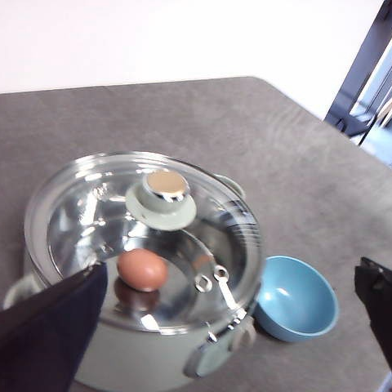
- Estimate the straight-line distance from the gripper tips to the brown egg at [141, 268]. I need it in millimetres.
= 299
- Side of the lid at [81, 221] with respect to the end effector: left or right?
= left
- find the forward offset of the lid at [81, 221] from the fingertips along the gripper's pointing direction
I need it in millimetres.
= 260
